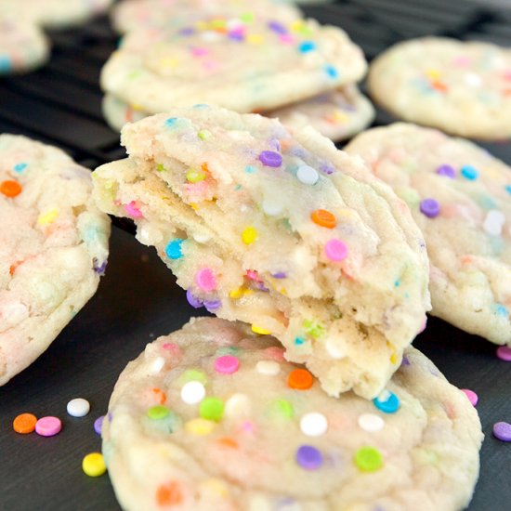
[request] What distance separates the cookie located at (277, 236) from the camera?
[reply] Approx. 0.199 m.
